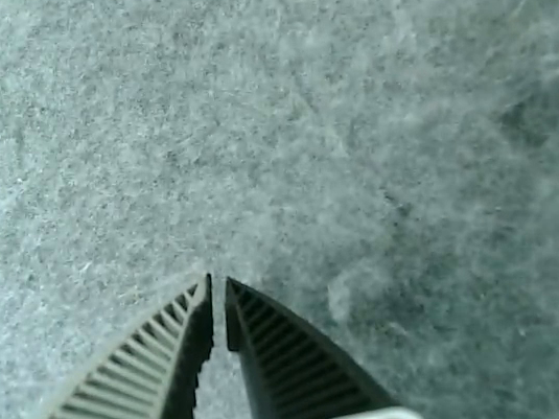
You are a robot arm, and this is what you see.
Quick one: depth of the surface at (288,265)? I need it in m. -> 0.150 meters
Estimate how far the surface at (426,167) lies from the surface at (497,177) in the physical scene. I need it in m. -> 0.020 meters
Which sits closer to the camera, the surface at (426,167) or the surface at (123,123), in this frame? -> the surface at (426,167)
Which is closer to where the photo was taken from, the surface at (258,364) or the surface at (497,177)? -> the surface at (258,364)
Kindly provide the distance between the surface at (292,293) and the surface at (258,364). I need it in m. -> 0.053 meters
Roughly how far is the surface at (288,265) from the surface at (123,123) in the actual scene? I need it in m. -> 0.083 meters
